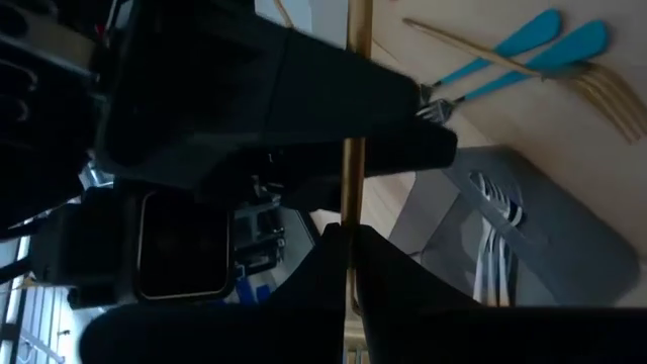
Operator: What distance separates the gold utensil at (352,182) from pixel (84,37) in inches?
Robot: Looks like 3.4 inches.
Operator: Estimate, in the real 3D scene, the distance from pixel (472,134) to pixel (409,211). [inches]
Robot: About 4.9 inches, straight-line.
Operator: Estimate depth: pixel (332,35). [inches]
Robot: Its depth is about 14.7 inches.
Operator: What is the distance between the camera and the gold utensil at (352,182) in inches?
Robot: 3.7 inches, roughly.
